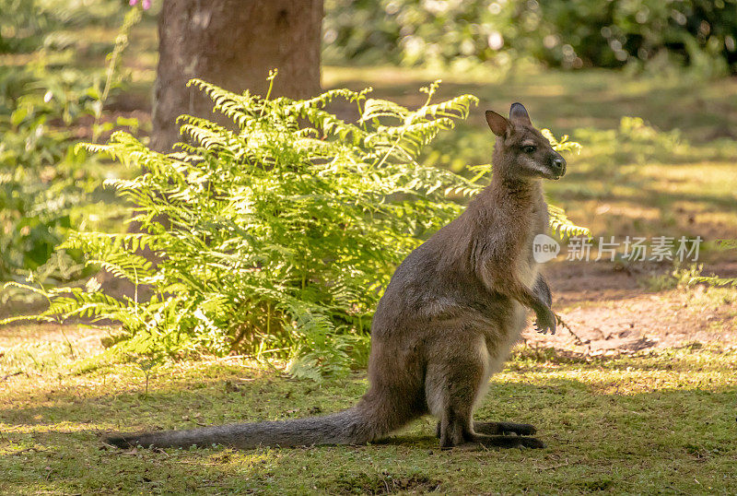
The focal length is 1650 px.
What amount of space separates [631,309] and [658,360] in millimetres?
2201

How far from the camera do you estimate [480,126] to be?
2398cm

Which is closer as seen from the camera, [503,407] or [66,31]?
[503,407]

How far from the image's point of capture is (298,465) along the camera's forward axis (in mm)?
7398

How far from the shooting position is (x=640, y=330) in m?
11.7

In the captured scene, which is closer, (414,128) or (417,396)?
(417,396)

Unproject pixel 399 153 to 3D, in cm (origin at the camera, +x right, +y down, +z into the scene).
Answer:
(22, -68, 1184)

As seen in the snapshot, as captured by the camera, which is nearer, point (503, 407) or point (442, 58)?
point (503, 407)

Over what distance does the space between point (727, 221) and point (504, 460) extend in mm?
9498

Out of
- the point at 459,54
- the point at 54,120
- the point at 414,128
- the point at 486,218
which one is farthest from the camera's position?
the point at 459,54

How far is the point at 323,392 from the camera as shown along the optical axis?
9.77 metres

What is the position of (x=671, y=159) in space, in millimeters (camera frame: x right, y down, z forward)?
(3821, -1111, 20781)

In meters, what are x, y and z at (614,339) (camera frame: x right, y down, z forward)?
(1.73, 0.64, 11.58)

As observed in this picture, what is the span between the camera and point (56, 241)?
13.2 meters

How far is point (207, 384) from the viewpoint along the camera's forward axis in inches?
395

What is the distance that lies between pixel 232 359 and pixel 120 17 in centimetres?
2423

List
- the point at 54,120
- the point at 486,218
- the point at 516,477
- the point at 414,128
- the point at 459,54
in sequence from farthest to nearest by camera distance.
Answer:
the point at 459,54, the point at 54,120, the point at 414,128, the point at 486,218, the point at 516,477

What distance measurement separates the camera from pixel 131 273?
441 inches

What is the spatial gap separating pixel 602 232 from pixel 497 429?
844 cm

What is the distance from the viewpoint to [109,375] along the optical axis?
34.0 feet

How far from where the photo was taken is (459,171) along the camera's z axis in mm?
19391

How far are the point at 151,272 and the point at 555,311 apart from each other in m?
3.36

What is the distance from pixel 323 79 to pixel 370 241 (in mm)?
16244
